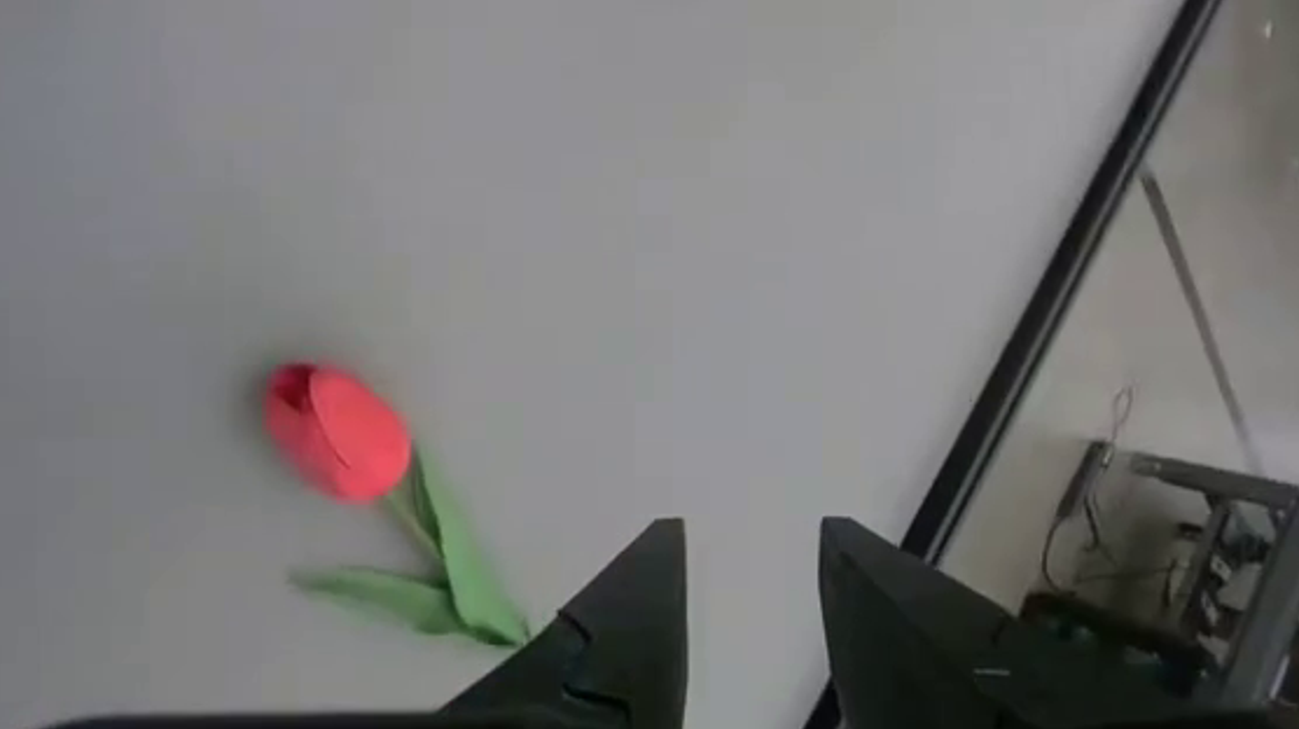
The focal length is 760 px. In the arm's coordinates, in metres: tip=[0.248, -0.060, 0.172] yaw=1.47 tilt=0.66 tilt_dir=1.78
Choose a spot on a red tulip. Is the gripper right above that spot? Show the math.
Red tulip: pixel (337, 431)
Going straight down, the gripper lands at: (397, 397)
Offset right in the image: about -0.023 m
Offset up in the image: about -0.005 m
Image right, in the arm's axes = (cos(yaw), sin(yaw)) = (cos(1.47), sin(1.47)) = (0.101, 0.995)
Image up, in the arm's axes = (-sin(yaw), cos(yaw)) = (-0.995, 0.101)
Move = offset right * image right + offset up * image up = -0.023 * (0.101, 0.995) + (-0.005) * (-0.995, 0.101) = (0.003, -0.023) m
Goal = tip + move = (0.248, -0.060) + (0.003, -0.023) = (0.251, -0.083) m
Length of the move = sqrt(0.003^2 + (-0.023)^2) = 0.023 m
Lined up (within 0.02 m)? 0.023 >= 0.02, so no
